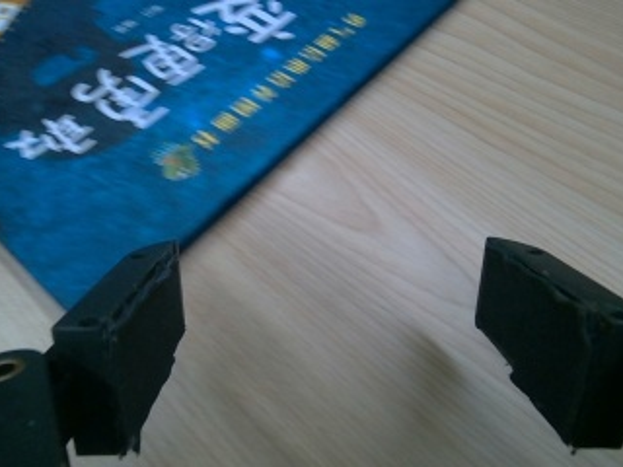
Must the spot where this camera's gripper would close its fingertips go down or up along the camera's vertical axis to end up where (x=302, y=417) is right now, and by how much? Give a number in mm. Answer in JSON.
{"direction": "down", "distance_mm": 40}

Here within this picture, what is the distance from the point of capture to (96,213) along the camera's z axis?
0.413ft

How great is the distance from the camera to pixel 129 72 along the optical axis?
0.153m

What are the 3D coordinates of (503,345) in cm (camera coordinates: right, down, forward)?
(3.8, 2.2, 8.4)

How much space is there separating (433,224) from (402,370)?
4.7 centimetres

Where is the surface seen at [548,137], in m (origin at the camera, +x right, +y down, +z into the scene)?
(0.085, -0.035, 0.156)

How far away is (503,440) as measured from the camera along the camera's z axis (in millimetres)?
105

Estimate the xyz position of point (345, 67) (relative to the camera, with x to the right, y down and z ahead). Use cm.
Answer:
(1.3, -6.3, 16.1)

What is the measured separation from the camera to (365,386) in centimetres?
11.1

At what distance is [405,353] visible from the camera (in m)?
0.115

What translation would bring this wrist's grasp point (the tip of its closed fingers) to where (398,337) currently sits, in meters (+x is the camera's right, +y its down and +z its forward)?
(0.019, 0.022, 0.005)

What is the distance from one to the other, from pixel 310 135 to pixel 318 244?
43 mm

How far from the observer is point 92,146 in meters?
0.137

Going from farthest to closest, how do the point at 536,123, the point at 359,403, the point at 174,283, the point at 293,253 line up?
the point at 536,123 > the point at 293,253 > the point at 359,403 > the point at 174,283

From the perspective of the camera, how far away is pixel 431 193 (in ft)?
0.464

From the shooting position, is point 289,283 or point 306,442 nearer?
point 306,442

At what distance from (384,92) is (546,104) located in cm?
6.1

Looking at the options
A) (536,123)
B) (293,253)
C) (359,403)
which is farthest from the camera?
(536,123)

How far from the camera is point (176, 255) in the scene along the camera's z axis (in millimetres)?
87

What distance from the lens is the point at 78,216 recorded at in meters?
0.125

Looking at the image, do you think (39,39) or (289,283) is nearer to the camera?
(289,283)

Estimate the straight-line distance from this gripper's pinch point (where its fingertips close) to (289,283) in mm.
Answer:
18

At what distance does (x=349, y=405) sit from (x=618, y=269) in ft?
0.300

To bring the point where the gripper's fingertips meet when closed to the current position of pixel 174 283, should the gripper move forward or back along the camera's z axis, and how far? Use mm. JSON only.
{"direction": "back", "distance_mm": 28}

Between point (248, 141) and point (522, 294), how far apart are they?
9.6 cm

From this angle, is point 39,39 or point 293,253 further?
point 39,39
